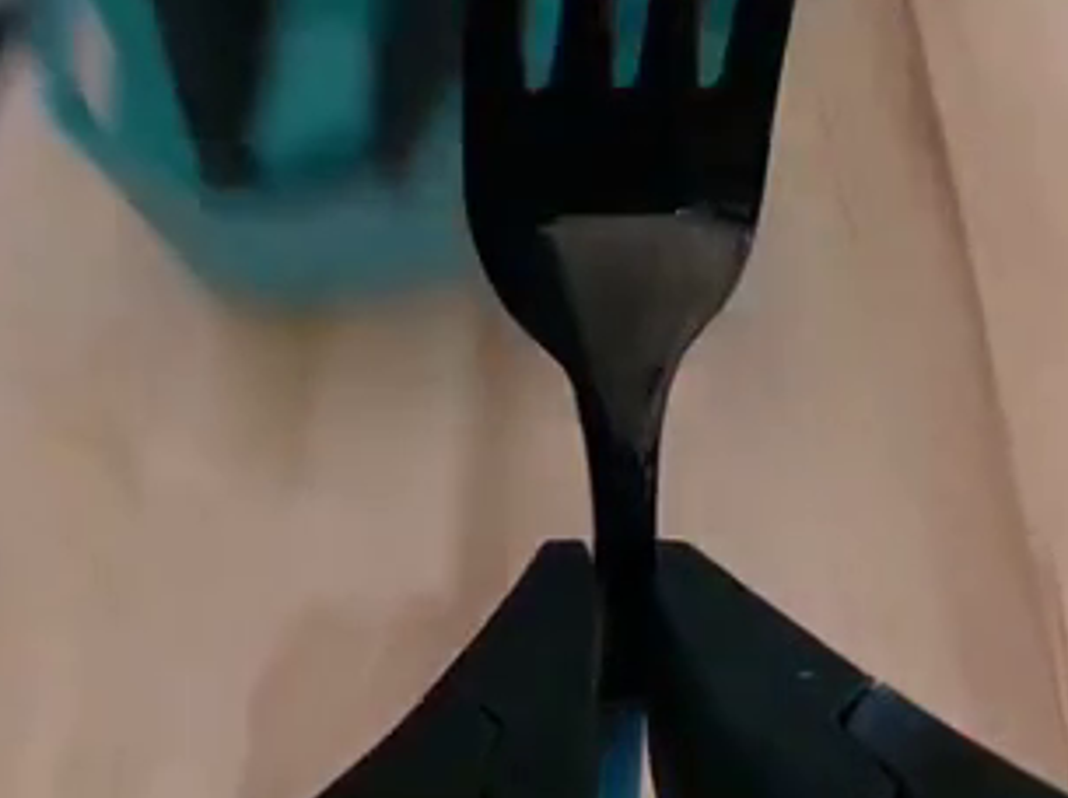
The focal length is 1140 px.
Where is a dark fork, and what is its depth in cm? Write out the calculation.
Location: (618, 169)
Endpoints: (465, 169), (750, 228)
Size in the image = √((750 − 465)² + (228 − 169)²) = 291 px
Real size ≈ 2.6 cm
Distance = focal length × real size ÷ size in the image = 1140 × 2.6 ÷ 291 = 10.2 cm
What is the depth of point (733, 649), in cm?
8.2
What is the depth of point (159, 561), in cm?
29.8
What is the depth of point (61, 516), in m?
0.311
